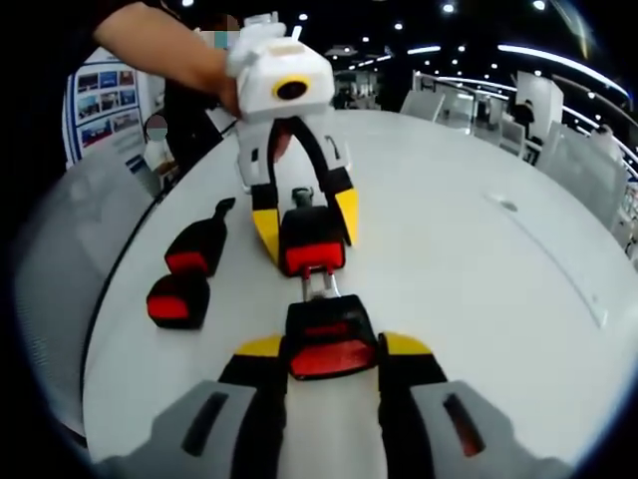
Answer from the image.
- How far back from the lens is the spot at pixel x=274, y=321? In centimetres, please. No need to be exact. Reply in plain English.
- 14 centimetres, roughly.
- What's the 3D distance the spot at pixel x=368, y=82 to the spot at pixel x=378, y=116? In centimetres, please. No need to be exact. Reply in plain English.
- About 563 centimetres apart.
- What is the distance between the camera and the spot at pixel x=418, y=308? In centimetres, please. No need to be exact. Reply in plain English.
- 14 centimetres.
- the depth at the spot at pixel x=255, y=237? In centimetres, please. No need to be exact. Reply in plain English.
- Depth: 22 centimetres.
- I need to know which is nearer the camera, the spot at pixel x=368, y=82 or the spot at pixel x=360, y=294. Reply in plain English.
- The closer one is the spot at pixel x=360, y=294.
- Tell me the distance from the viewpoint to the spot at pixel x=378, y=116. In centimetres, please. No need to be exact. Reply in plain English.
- That's 103 centimetres.
